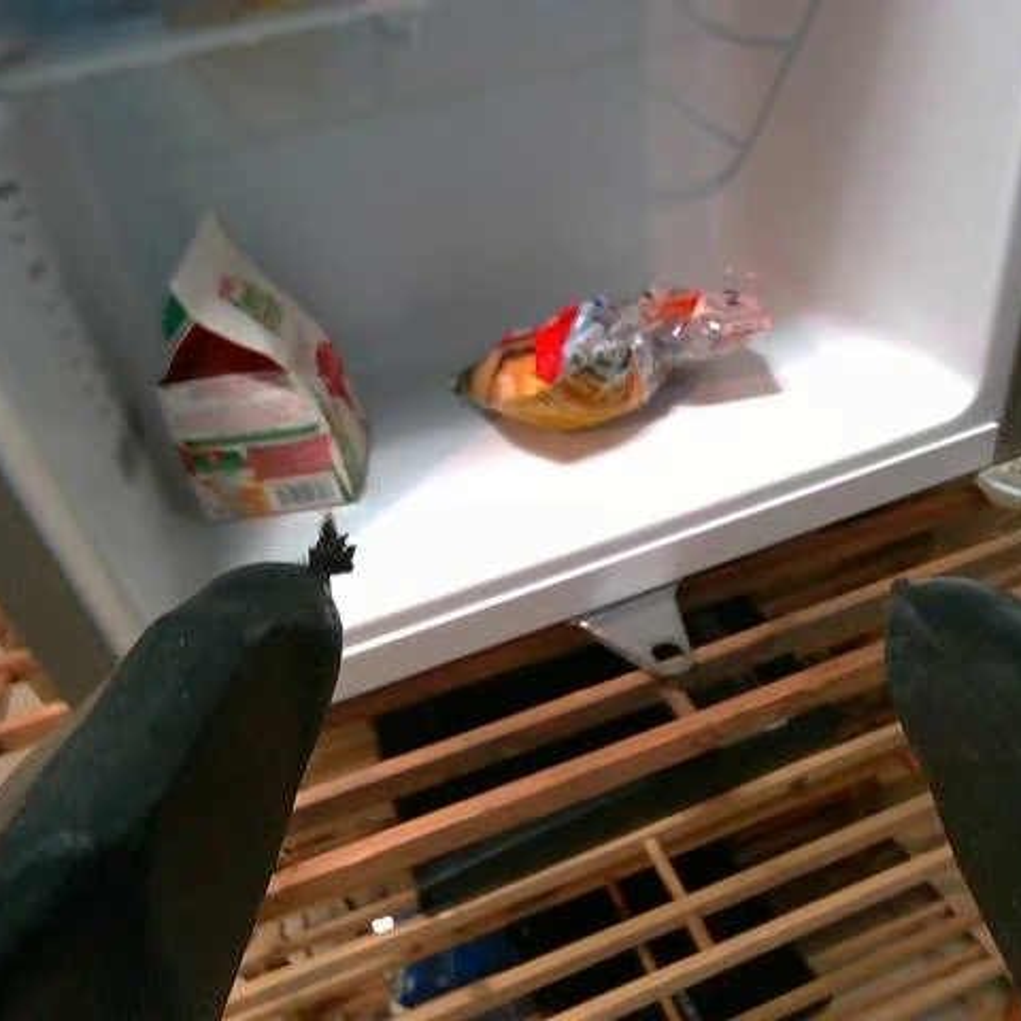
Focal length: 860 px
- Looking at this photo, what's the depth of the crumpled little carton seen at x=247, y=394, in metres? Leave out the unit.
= 0.343
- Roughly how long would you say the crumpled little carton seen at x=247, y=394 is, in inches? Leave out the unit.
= 4.8
